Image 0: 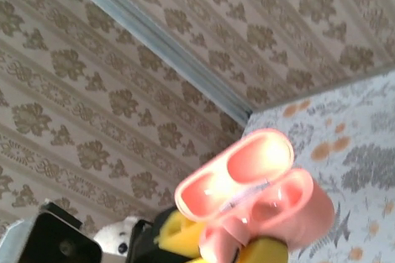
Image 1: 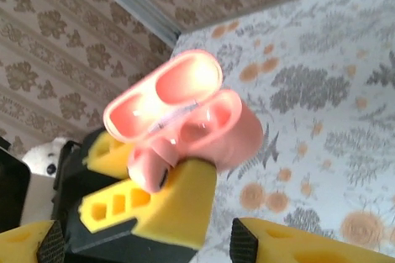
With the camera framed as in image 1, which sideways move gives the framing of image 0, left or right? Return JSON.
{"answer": "left"}
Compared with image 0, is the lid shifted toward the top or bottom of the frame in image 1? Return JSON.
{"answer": "top"}
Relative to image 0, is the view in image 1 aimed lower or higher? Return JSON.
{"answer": "lower"}
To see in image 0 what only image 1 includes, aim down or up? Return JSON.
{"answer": "down"}
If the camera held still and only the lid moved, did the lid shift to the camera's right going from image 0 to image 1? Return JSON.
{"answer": "no"}
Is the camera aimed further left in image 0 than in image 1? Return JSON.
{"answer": "yes"}
